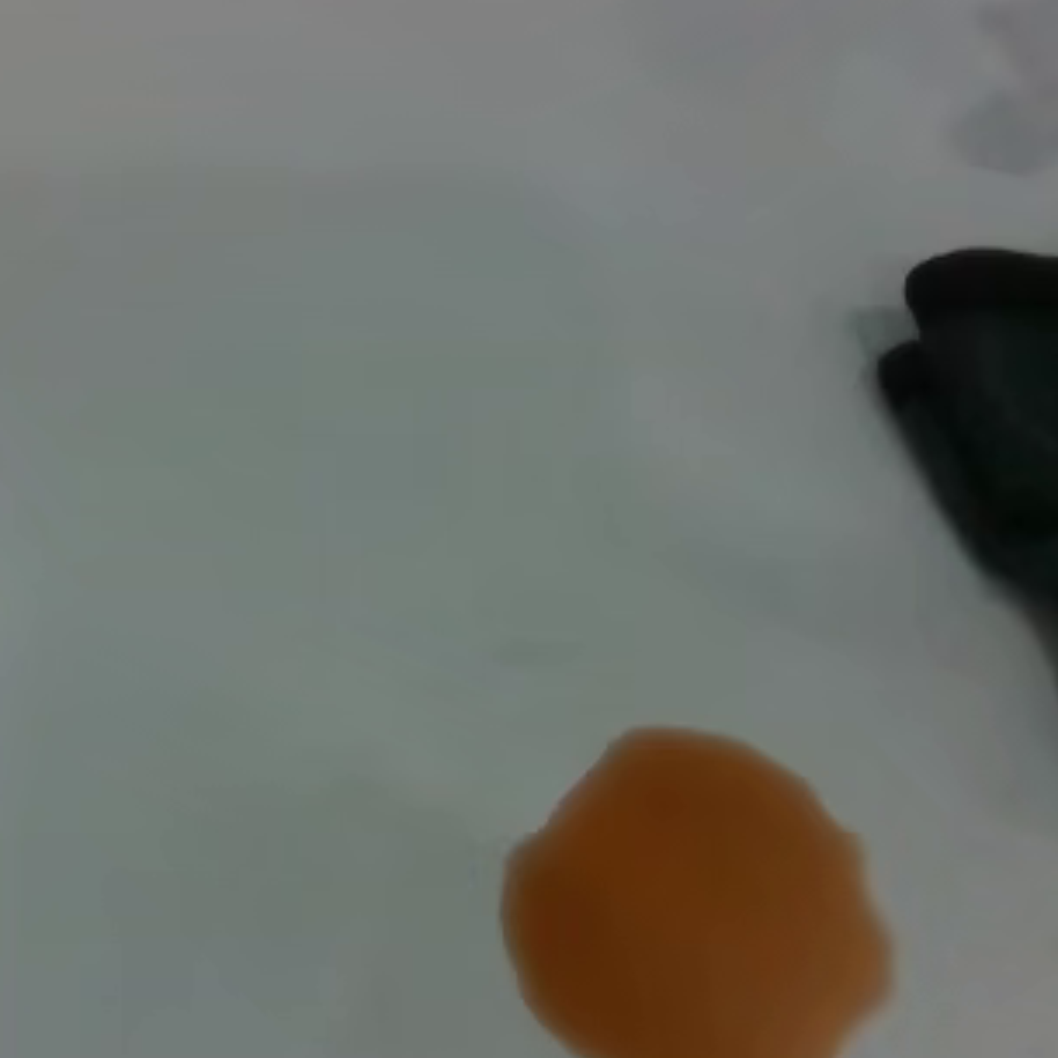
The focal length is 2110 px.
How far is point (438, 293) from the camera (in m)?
0.300
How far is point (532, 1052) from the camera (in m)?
0.250
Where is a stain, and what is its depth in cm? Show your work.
Location: (698, 941)
Edges: (549, 820), (852, 1028)
Size in the image = √((852 - 549)² + (1028 - 820)²) = 368 px
True size ≈ 4.5 cm
Depth = focal length · true size / size in the image = 2110 · 4.5 / 368 = 25.8 cm
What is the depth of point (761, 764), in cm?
27.4
